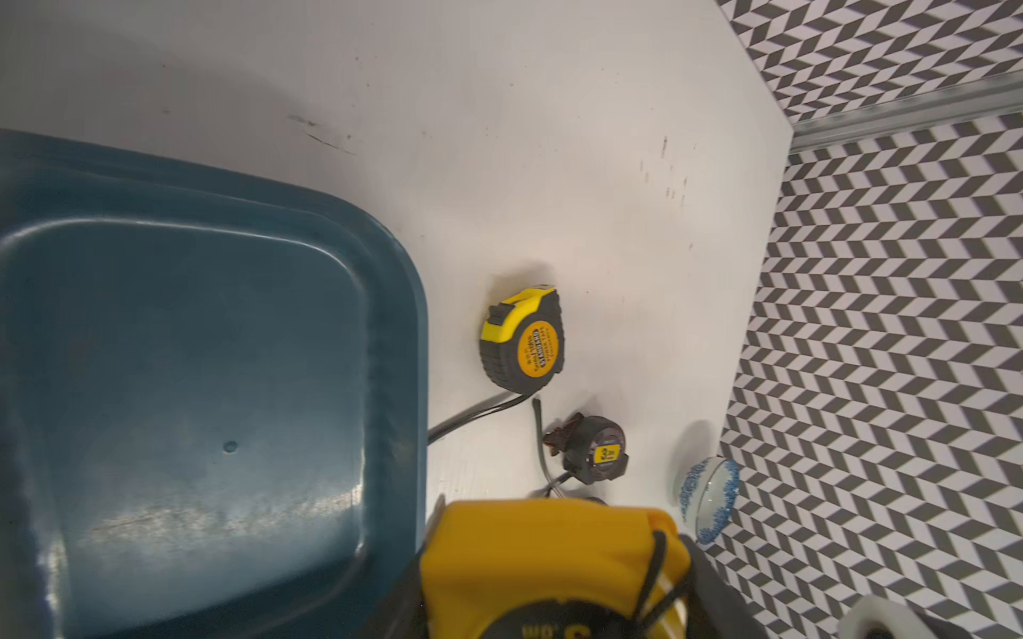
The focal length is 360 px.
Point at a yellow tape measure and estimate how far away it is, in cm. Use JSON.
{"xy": [547, 547], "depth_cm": 7.4}
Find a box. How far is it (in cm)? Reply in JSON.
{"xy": [193, 360], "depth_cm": 18.4}
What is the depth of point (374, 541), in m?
0.241
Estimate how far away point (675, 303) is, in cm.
48.1
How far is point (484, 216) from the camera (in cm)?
28.2
